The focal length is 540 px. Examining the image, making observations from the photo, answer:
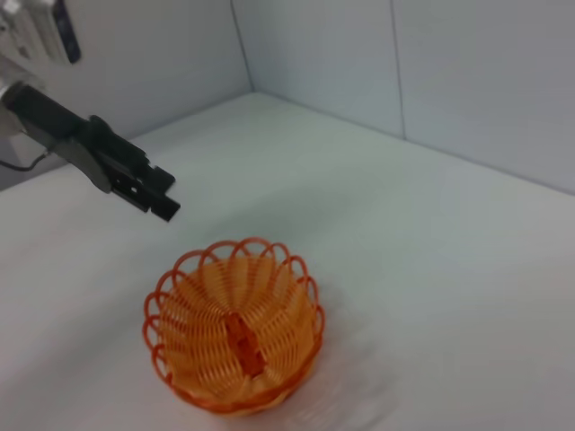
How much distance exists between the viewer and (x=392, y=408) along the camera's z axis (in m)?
0.340

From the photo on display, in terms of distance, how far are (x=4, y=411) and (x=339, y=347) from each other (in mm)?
257

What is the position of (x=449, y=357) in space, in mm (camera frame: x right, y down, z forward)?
(104, 94, 364)

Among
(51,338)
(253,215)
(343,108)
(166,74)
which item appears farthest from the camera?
(166,74)

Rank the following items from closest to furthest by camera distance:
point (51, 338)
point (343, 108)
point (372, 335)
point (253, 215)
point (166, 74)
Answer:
point (372, 335) → point (51, 338) → point (253, 215) → point (343, 108) → point (166, 74)

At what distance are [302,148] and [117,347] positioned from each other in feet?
1.204

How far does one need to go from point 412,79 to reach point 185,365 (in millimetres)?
394

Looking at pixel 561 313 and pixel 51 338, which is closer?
pixel 561 313

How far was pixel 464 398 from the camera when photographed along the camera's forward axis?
335 millimetres

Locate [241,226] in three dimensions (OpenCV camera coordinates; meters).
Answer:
(-0.055, 0.010, 0.575)

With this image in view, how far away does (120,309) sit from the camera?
1.623 feet

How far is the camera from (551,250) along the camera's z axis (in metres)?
0.435

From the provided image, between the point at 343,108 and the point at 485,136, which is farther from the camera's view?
the point at 343,108

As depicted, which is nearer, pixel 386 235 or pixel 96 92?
pixel 386 235

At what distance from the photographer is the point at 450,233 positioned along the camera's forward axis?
0.482 meters

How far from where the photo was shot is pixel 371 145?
2.216 ft

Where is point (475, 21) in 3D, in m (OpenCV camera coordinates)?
(0.165, -0.178, 0.498)

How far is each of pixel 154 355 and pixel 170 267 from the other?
0.155 metres

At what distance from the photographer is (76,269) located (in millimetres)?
573

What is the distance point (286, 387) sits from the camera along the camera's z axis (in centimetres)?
33.4

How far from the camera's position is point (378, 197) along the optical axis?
563 mm

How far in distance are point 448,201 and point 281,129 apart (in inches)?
13.09

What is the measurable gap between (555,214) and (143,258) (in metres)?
0.394
